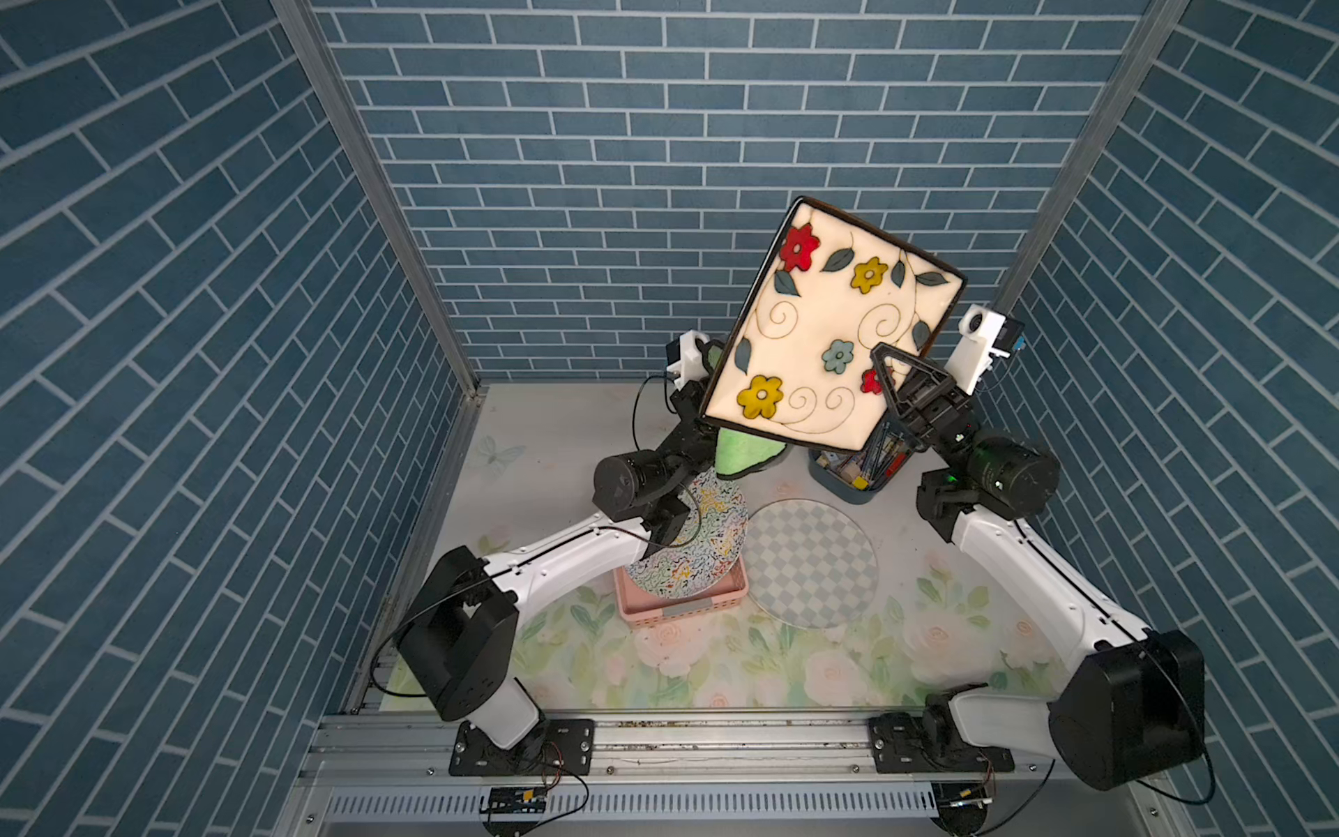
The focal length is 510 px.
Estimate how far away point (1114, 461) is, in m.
0.808
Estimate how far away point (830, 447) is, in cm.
55.0
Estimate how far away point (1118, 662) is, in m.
0.410
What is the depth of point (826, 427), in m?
0.542
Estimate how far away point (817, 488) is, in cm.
104.0
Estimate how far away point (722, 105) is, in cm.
80.7
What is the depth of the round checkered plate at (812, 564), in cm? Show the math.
Actual size ~ 24.9 cm
Edges: (812, 499), (812, 630)
Apparent size = 630 - 499 = 131 px
Depth = focal length * actual size / apparent size = 510 * 24.9 / 131 = 96.9 cm
